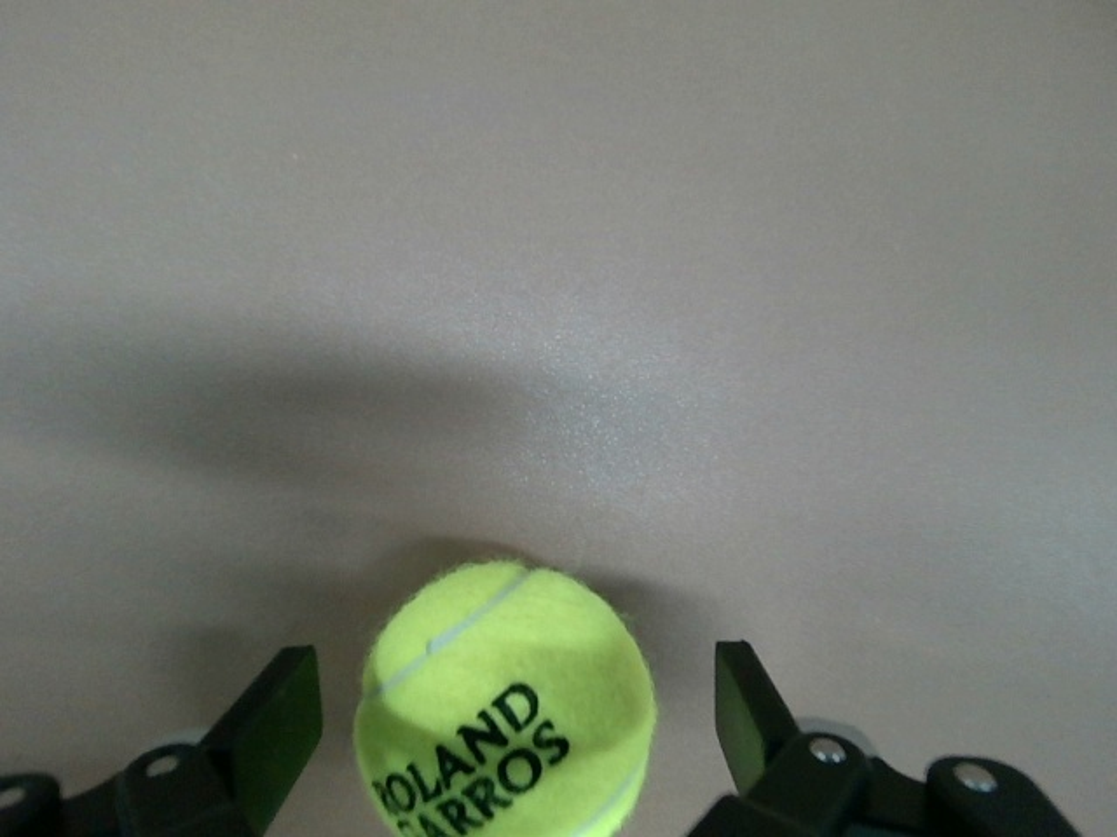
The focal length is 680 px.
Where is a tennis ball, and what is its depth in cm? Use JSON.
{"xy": [507, 715], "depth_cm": 12.7}
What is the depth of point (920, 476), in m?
0.207
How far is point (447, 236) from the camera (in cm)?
18.5
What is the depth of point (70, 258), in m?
0.170
